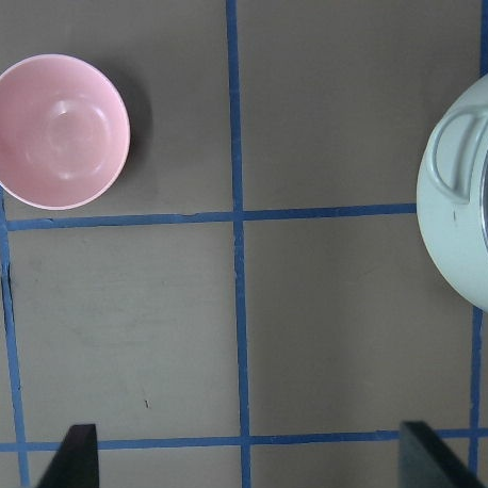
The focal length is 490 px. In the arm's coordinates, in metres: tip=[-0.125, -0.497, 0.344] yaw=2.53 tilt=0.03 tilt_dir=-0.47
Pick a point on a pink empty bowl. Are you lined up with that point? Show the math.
Pink empty bowl: at (54, 131)
Spot straight below the gripper: (229, 276)
Gap right in the image ≈ -0.170 m
Gap up in the image ≈ 0.146 m
Image right, in the arm's axes = (cos(yaw), sin(yaw)) = (cos(2.53), sin(2.53)) = (-0.819, 0.574)
Image up, in the arm's axes = (-sin(yaw), cos(yaw)) = (-0.574, -0.819)
Move = gap right · image right + gap up · image up = -0.170 · (-0.819, 0.574) + 0.146 · (-0.574, -0.819) = (0.055, -0.217) m
New position = tip + move = (-0.125, -0.497) + (0.055, -0.217) = (-0.070, -0.714) m
Length of the move = √(0.055² + (-0.217)²) = 0.224 m
Lined up (within 0.02 m)? 0.224 ≥ 0.02, so no
